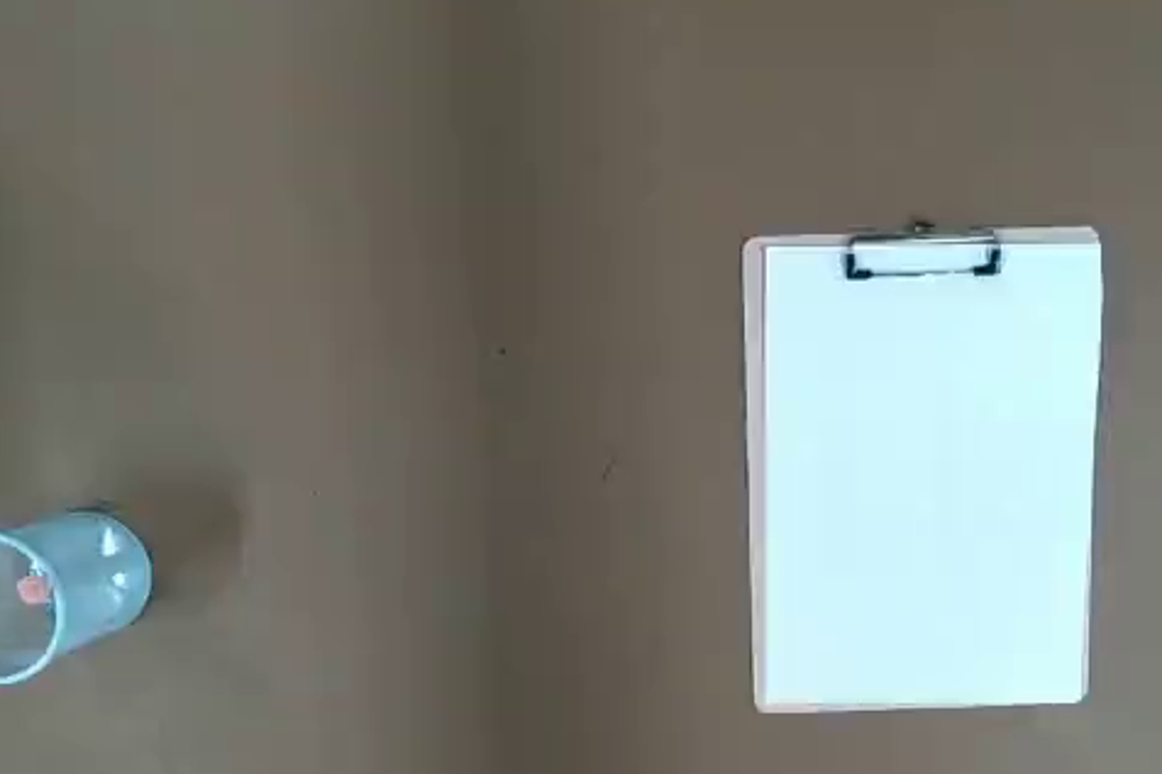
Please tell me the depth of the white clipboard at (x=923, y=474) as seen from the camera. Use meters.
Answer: It's roughly 0.609 m from the lens.
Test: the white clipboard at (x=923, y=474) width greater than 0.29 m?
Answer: No.
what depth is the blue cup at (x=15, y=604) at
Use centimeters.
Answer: Maybe 58.2 cm.
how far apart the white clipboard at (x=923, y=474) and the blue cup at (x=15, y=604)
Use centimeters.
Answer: Just about 57.6 cm.
